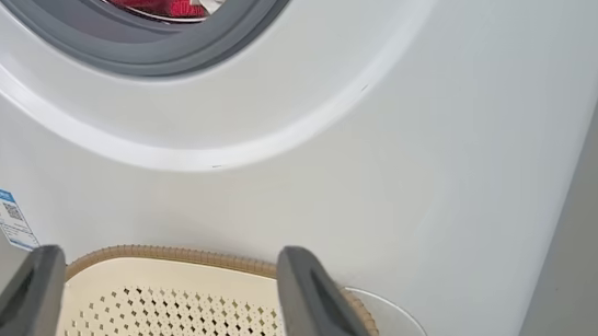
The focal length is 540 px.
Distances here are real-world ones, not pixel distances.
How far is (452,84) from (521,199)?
0.263ft

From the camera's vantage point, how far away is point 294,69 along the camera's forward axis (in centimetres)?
35.7

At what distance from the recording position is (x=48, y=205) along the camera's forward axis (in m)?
0.553

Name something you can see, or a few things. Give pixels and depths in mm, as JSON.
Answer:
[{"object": "washing machine", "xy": [437, 54], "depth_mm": 303}, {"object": "basket", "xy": [131, 328], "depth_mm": 524}]

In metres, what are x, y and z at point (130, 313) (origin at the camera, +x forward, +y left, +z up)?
(0.515, 0.165, -0.148)

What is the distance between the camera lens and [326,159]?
1.227ft

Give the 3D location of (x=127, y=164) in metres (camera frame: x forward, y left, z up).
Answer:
(0.452, 0.148, 0.002)

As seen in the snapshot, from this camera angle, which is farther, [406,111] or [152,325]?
[152,325]

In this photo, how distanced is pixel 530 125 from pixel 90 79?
1.035 ft

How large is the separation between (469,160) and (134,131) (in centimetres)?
25.9

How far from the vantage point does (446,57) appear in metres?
0.302

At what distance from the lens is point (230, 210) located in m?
0.443

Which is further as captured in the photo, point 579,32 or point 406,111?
point 406,111

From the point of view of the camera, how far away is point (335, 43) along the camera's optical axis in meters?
0.335

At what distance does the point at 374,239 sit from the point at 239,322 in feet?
0.555

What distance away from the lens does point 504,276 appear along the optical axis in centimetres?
38.1

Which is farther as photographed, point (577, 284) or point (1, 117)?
point (577, 284)

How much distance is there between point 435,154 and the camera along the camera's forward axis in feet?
1.126
